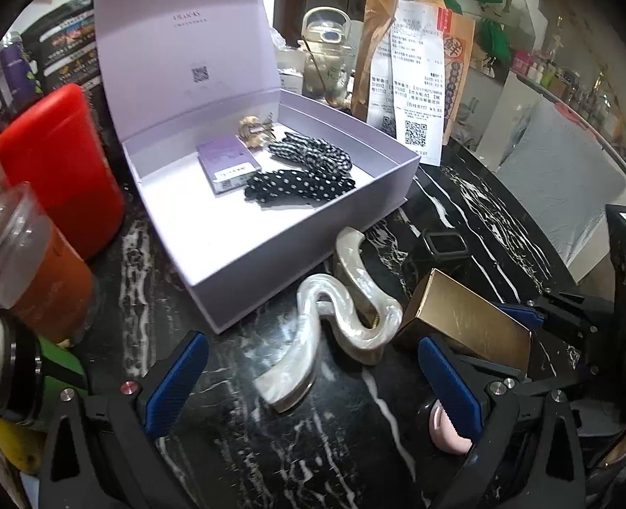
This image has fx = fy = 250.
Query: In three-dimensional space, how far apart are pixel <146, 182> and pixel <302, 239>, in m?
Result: 0.214 m
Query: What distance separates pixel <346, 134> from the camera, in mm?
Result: 264 mm
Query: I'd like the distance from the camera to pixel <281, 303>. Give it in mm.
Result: 174 mm
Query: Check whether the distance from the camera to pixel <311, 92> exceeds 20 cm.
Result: yes
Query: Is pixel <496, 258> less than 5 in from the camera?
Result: no
